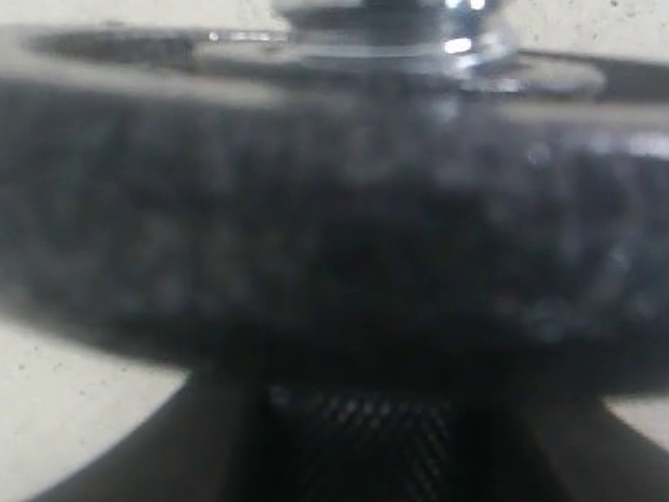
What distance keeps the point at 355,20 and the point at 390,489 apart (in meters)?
0.057

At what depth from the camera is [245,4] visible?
194mm

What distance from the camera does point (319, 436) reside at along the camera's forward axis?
9.8 centimetres

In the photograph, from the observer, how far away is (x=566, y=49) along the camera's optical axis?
0.606ft

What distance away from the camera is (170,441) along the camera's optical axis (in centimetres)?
8.9

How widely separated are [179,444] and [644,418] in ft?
0.420

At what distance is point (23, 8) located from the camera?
0.670 ft

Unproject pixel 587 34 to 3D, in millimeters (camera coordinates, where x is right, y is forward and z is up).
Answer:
(60, 184, 51)

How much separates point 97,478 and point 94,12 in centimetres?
15.1

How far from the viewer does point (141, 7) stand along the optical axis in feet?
0.651

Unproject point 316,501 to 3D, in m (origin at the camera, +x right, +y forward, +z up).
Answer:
(-0.002, 0.099, -0.030)

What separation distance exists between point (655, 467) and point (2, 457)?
16.8 centimetres

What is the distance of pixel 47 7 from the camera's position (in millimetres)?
203

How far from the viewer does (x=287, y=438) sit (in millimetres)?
99

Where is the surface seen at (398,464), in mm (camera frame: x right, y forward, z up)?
(8, 98, -26)

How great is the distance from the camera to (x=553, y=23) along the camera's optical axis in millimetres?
185
